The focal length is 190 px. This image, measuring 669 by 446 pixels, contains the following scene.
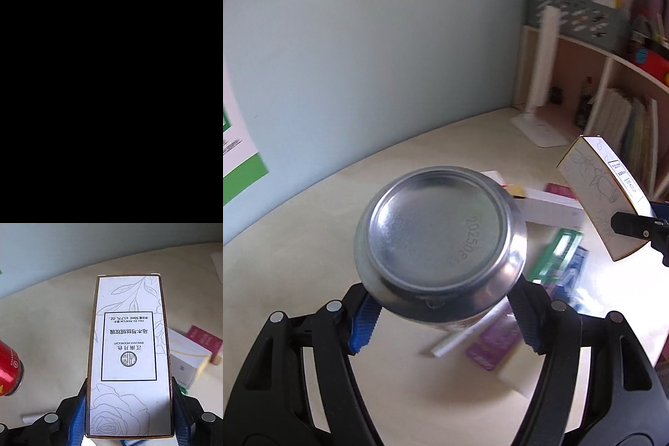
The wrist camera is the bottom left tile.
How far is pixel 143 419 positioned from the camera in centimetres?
8.5

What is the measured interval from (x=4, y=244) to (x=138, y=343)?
19.69 inches

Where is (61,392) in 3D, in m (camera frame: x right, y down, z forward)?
(-0.083, 0.094, 0.288)

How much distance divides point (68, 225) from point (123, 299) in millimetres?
395

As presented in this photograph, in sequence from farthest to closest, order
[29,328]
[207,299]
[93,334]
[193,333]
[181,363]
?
[29,328] > [207,299] > [193,333] > [181,363] > [93,334]

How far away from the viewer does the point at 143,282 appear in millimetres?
121

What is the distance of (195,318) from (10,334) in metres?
0.411

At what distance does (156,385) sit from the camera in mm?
91

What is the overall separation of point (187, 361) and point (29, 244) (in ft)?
1.531

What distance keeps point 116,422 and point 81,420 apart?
18mm

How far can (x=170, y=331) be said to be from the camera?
26.5 centimetres

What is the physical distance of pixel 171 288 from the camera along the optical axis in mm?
368

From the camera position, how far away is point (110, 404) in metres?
0.091

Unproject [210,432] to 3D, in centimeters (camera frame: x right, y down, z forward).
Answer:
(3.9, 3.9, 5.8)

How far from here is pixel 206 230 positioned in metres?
0.427

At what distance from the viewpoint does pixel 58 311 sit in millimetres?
408

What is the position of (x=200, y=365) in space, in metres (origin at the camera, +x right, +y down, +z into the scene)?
(0.108, 0.038, 0.205)

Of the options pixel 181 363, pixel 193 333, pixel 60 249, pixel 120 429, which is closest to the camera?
pixel 120 429

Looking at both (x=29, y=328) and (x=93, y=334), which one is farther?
(x=29, y=328)

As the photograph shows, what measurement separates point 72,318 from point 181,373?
0.252 metres

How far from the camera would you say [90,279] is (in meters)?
0.449

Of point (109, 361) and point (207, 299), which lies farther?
point (207, 299)
